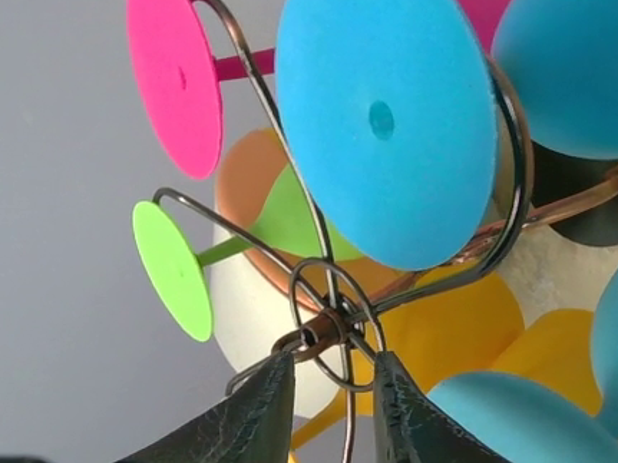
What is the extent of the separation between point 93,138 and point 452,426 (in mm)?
584

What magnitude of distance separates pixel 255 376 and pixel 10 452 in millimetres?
609

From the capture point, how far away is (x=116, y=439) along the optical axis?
674mm

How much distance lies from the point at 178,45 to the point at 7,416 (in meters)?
0.542

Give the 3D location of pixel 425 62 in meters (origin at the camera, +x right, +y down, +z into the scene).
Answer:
(0.022, -0.032, 0.106)

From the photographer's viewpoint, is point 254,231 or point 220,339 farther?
point 220,339

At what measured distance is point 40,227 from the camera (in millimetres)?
591

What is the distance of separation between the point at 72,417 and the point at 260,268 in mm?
382

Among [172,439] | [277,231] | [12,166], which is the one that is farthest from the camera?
[12,166]

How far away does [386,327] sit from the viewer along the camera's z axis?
29.3cm

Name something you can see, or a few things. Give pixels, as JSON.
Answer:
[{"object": "blue wine glass", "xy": [384, 122]}]

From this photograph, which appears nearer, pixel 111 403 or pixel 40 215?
pixel 40 215

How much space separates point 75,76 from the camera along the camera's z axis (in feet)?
1.917

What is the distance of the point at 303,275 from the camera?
23.9 cm

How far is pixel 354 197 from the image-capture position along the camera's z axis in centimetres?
13.9

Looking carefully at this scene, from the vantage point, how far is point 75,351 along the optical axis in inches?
24.79

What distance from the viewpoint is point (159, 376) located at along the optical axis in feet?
2.271

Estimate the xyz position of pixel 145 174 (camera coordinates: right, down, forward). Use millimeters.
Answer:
(-178, -62, 640)
